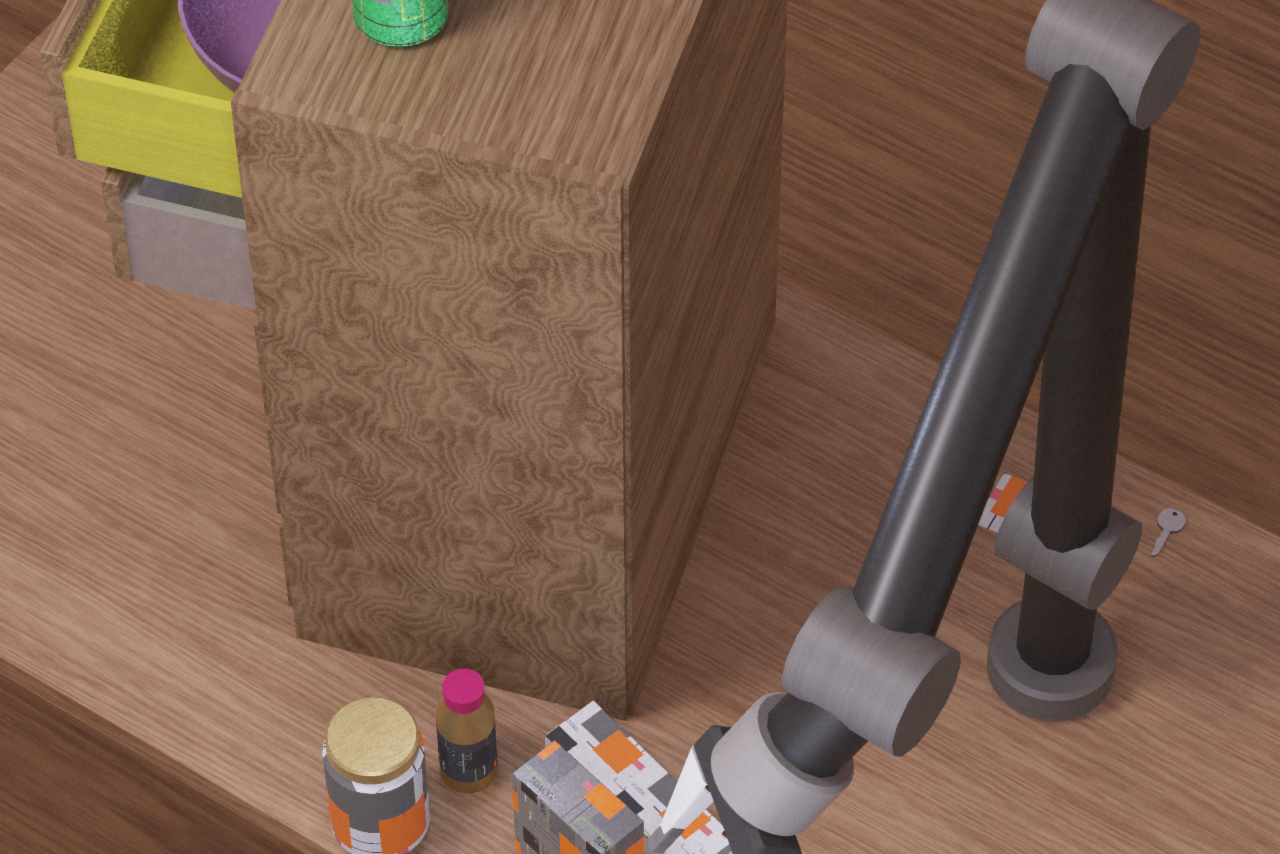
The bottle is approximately 0.04 m in width.
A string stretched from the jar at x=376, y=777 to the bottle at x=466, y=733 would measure 0.09 m.
